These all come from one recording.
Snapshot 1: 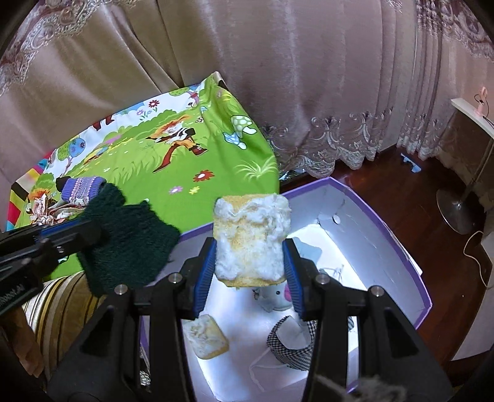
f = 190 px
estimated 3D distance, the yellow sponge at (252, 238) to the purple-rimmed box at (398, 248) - 192 mm.
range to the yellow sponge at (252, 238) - 121 mm.
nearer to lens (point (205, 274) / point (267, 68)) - Point (205, 274).
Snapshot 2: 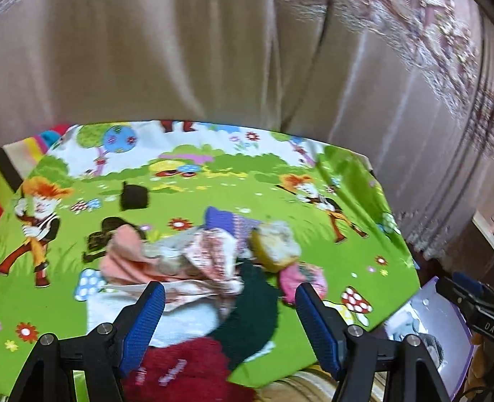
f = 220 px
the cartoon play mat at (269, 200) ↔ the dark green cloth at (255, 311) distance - 288 mm.
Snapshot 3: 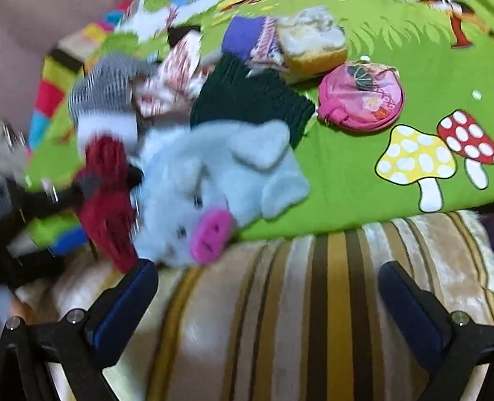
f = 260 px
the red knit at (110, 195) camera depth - 168 mm.
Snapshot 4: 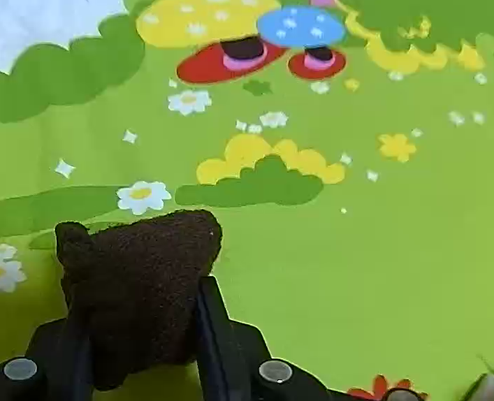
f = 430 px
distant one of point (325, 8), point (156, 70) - Point (325, 8).
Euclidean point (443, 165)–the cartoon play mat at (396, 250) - 61 mm.
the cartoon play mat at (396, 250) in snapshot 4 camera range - 177 mm.
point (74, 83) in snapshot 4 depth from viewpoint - 187 mm.
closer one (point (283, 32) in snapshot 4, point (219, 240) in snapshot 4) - Point (219, 240) in snapshot 4.
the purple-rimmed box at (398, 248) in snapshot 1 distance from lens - 173 mm.
